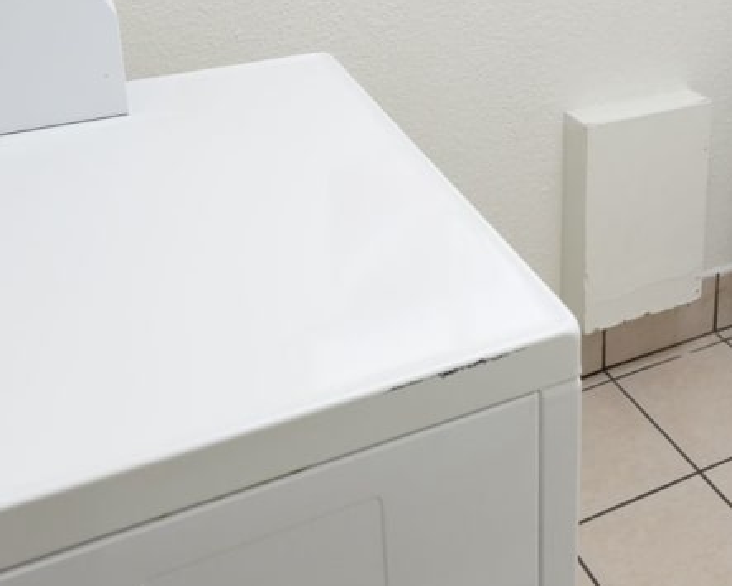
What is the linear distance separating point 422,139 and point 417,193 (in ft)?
2.87

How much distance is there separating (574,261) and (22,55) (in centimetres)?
119

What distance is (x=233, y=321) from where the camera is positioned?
0.81 metres

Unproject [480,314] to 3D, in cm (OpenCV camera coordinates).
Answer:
(9, 2, 78)

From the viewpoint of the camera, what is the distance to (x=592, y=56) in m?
1.86

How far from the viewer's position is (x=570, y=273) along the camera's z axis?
2.04 meters

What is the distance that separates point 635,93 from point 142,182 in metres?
1.19

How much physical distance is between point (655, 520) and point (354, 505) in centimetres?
118

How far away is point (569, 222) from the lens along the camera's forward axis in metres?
2.00

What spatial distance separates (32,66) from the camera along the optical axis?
1149mm

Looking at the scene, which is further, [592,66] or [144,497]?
[592,66]

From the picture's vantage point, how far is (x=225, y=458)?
0.70 meters

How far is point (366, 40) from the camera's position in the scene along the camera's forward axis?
1.70m

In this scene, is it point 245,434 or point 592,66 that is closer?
point 245,434

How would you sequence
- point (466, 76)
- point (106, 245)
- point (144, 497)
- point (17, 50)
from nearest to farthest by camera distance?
point (144, 497) < point (106, 245) < point (17, 50) < point (466, 76)

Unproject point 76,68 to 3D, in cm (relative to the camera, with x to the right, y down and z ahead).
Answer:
(-31, -25, 117)

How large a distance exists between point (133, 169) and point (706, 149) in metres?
1.29

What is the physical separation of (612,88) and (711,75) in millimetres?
237

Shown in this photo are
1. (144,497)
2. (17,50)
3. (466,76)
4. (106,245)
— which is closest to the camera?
(144,497)

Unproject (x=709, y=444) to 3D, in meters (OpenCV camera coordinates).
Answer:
(0.65, 0.29, 1.95)

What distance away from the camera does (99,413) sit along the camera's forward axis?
72 cm

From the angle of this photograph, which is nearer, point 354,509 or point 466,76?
point 354,509

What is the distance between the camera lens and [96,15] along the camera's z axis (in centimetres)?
115
